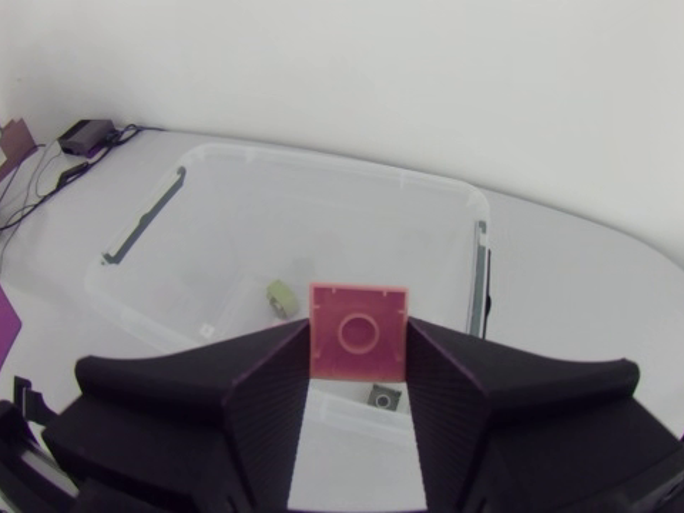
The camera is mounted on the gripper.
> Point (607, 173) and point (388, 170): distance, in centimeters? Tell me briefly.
I get 41.2 centimetres.
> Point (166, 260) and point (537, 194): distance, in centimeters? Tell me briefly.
I get 54.9 centimetres.
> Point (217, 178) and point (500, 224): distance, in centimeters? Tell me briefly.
I get 39.5 centimetres.
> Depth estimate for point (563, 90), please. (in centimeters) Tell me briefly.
Approximately 32.7 centimetres.
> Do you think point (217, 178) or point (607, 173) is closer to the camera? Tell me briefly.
Point (217, 178) is nearer the lens.
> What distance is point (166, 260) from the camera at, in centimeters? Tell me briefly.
It's about 28.5 centimetres away.
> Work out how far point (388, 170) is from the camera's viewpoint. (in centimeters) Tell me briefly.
Approximately 25.7 centimetres.
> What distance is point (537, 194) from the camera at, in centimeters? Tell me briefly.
I'd estimate 47.2 centimetres.
